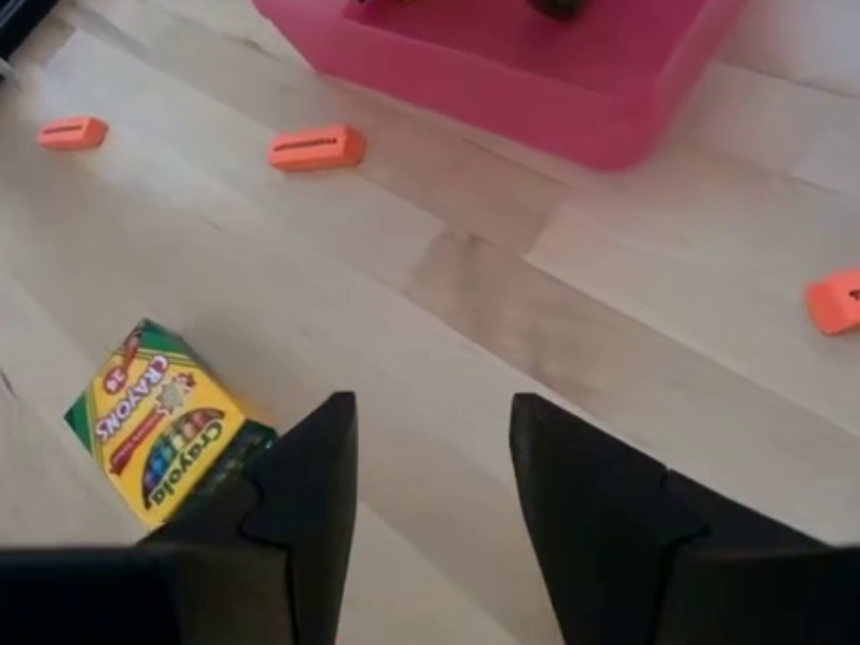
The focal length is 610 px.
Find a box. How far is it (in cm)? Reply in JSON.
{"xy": [171, 435], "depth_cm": 30.0}
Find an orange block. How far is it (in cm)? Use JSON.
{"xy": [80, 132], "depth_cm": 45.3}
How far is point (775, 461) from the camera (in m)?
0.232
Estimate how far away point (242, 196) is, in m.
0.385
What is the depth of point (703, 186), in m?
0.283
